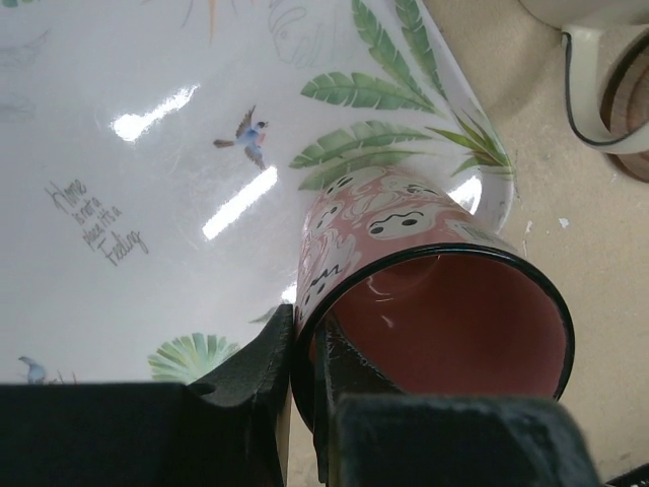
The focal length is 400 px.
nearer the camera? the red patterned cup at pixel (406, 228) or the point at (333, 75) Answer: red patterned cup at pixel (406, 228)
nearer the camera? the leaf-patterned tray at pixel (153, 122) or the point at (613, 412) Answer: leaf-patterned tray at pixel (153, 122)
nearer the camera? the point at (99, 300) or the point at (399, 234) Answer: point at (399, 234)
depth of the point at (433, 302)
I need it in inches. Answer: 7.7
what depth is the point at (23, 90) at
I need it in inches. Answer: 8.2
